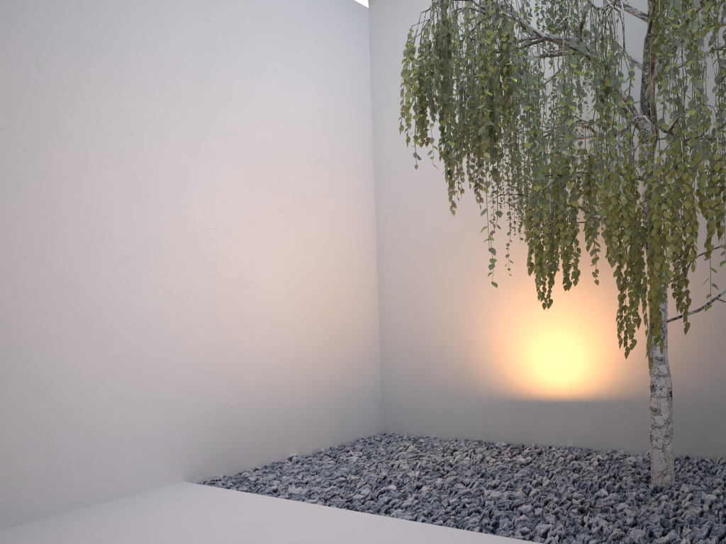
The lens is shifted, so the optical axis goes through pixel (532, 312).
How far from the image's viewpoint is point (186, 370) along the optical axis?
10.7 feet

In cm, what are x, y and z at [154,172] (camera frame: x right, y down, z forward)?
(-201, -74, 315)

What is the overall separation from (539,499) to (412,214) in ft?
7.98

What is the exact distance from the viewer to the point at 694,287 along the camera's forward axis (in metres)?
3.27

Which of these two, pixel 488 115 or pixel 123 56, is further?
pixel 123 56

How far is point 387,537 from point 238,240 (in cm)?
221

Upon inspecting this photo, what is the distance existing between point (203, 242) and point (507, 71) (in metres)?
2.22

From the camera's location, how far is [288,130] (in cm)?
387

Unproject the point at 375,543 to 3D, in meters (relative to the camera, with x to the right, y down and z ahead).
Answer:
(-0.55, 0.84, 2.17)

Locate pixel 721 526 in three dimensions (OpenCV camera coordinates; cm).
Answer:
(72, 80, 221)

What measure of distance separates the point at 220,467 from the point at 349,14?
324 cm

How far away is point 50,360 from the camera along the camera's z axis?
108 inches

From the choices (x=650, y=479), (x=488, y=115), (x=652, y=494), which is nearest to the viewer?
(x=488, y=115)

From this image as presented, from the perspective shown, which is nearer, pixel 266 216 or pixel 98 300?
pixel 98 300

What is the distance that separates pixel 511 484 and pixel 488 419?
1.09 m

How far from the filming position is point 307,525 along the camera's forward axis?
241cm

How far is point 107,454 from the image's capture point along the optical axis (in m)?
2.92

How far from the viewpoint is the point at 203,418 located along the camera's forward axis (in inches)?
131

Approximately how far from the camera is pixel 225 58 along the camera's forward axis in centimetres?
352

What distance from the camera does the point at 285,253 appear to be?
382 cm

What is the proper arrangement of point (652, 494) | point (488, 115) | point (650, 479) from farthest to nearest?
point (650, 479) > point (652, 494) > point (488, 115)

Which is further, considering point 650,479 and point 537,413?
point 537,413

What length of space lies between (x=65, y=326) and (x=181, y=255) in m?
0.66
